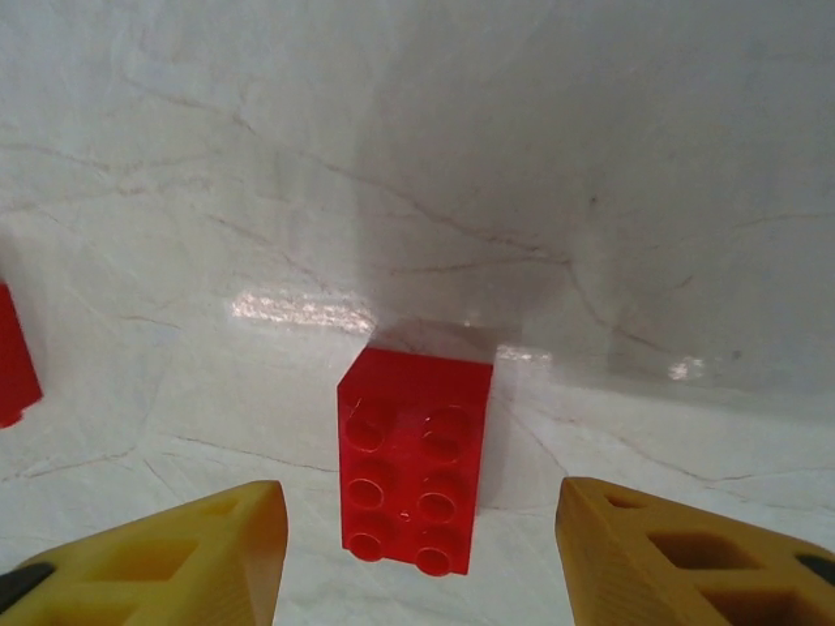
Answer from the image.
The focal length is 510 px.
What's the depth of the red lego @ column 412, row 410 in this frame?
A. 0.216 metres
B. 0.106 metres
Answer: B
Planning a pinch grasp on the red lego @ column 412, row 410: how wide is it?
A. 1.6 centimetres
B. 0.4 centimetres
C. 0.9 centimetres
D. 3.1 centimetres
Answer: D
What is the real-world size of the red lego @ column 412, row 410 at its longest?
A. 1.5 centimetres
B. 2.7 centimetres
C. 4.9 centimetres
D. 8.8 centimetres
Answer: C
